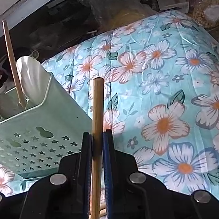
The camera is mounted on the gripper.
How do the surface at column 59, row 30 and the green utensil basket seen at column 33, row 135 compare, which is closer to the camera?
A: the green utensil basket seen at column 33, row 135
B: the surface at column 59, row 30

A: the green utensil basket seen at column 33, row 135

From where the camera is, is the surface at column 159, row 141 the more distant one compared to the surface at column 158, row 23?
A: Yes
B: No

B: No

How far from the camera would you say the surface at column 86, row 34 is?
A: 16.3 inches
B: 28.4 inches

B: 28.4 inches

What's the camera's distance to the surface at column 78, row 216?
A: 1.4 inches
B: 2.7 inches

B: 2.7 inches

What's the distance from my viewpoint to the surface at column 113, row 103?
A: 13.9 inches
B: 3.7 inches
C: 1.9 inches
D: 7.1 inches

A: 13.9 inches

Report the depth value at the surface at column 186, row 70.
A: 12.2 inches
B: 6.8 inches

A: 12.2 inches

